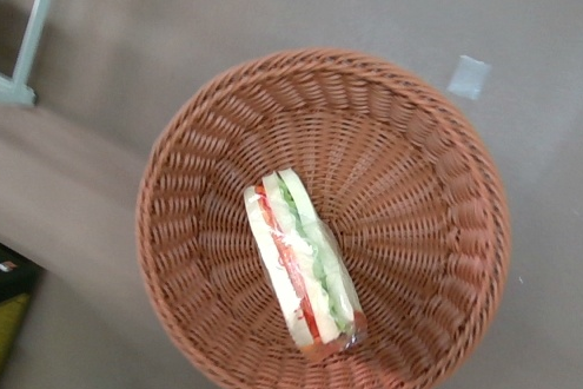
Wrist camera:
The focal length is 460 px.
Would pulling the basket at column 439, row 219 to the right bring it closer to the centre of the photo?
no
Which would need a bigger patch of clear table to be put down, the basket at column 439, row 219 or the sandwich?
the basket
